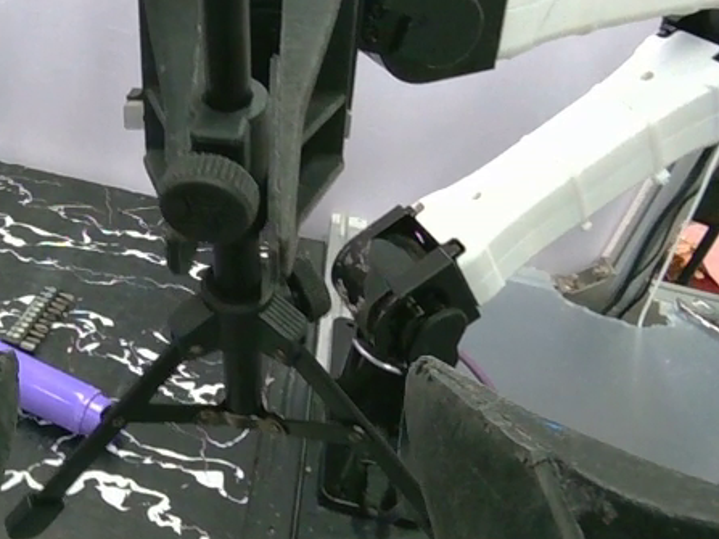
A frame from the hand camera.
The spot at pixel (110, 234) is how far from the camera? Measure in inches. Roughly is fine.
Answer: Roughly 25 inches.
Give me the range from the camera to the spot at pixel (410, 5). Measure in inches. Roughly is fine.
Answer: Roughly 12 inches.
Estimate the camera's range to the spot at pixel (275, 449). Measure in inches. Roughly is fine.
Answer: Roughly 18 inches.
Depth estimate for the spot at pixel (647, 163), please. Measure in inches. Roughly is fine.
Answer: Roughly 18 inches.
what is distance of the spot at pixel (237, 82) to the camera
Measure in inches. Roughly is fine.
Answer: Roughly 6 inches.
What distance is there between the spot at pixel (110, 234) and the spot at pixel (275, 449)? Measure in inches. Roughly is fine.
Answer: Roughly 11 inches.
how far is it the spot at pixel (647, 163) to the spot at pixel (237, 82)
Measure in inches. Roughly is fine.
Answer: Roughly 14 inches.
